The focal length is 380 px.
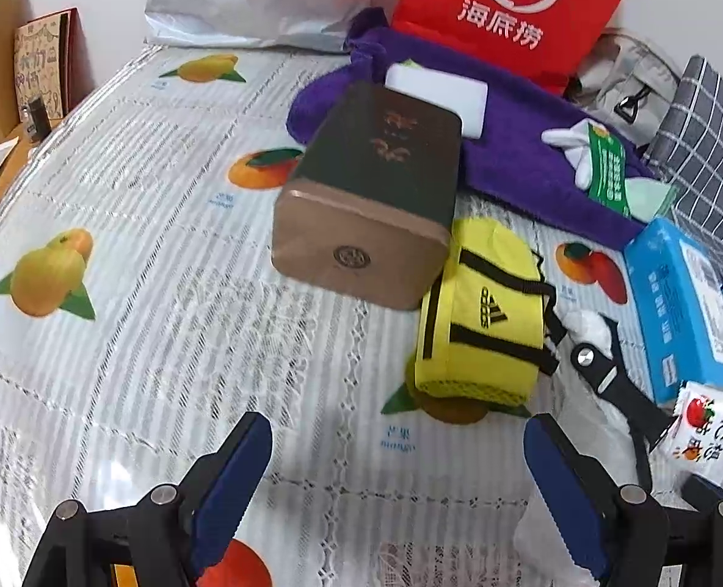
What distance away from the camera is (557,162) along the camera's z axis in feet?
1.086

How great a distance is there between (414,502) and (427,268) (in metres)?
0.110

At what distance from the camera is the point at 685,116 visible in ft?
0.925

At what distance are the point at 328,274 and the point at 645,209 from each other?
32.5 centimetres

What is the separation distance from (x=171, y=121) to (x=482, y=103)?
24.9 centimetres

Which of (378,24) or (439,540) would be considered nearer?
(439,540)

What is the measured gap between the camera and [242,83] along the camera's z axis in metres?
0.289

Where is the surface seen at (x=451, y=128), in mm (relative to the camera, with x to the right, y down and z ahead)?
(52, -100, 205)

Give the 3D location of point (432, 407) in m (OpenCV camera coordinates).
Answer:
(0.035, 0.057, 0.179)

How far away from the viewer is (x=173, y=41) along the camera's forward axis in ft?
1.010

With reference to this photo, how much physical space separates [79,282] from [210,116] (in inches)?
6.45

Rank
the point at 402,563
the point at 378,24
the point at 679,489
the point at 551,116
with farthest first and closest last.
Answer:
the point at 551,116 → the point at 378,24 → the point at 679,489 → the point at 402,563

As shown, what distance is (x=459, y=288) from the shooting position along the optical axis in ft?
0.629

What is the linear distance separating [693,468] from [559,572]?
13.2 centimetres

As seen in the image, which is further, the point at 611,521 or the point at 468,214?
the point at 468,214

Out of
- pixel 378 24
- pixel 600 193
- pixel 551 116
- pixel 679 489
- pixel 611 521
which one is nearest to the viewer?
pixel 611 521

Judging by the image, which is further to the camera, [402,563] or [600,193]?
[600,193]

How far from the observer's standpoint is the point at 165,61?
0.294 meters

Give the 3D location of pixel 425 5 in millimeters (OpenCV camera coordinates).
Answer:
(60, -318, 318)

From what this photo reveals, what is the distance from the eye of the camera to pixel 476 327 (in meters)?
0.183

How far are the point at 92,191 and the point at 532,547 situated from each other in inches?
13.53

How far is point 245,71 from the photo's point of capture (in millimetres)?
300

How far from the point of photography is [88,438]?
5.22 inches
